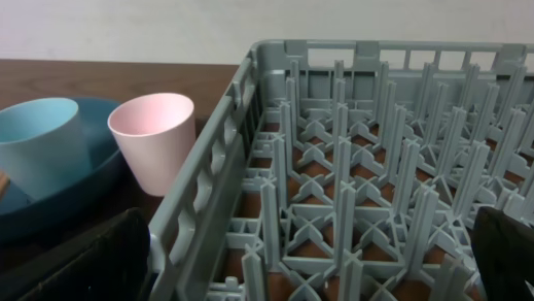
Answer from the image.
Prompt: Which direction, right or left, takes the gripper closer to the dark-blue plate seen at 22,216? Return JSON.
Response: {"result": "left"}

Prompt: In reach or out of reach: with a 12 centimeters straight-line reach from the fingertips, is the small light-blue cup seen at 31,139 within reach? Return JSON.
Response: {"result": false}

Prompt: Assuming the dark-blue plate seen at 22,216 stays put, should the small light-blue cup seen at 31,139 be carried down or up in the picture to reach it? Return JSON.
Response: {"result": "down"}

